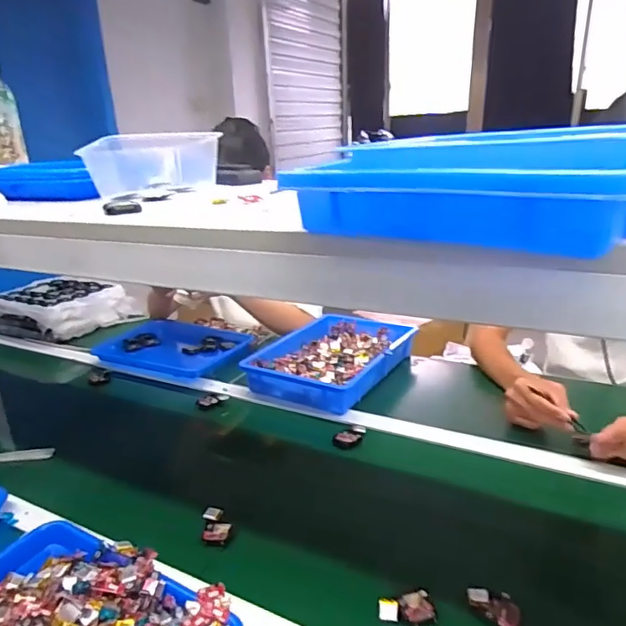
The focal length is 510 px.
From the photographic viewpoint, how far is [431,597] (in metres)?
0.54

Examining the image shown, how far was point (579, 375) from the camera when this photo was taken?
1.04 metres

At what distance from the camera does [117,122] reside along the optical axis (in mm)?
2337

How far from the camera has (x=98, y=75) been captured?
6.974 feet

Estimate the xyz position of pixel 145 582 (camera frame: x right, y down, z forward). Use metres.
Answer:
(-0.176, 0.283, 0.514)

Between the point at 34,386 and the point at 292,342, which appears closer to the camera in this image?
the point at 292,342

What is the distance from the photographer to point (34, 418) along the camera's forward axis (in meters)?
1.54

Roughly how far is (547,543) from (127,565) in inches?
23.49

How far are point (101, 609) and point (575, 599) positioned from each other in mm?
639

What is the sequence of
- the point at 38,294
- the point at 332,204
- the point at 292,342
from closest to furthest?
the point at 332,204
the point at 292,342
the point at 38,294

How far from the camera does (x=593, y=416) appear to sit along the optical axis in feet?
3.47

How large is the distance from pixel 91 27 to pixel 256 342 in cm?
163.2

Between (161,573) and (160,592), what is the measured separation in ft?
0.08

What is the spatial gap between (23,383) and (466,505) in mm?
1384

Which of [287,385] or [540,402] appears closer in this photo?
[540,402]

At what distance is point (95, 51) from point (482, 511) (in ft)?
7.36

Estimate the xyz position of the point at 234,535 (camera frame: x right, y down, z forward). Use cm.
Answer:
(-10.2, 28.8, 64.3)

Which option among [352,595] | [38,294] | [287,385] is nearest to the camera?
[352,595]

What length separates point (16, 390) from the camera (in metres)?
1.47

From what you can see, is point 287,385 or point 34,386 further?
point 34,386

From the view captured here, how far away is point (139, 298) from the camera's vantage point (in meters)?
1.41

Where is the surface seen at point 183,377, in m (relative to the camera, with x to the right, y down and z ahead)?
(-0.281, 0.141, 1.092)

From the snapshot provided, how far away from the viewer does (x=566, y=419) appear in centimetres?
78.9
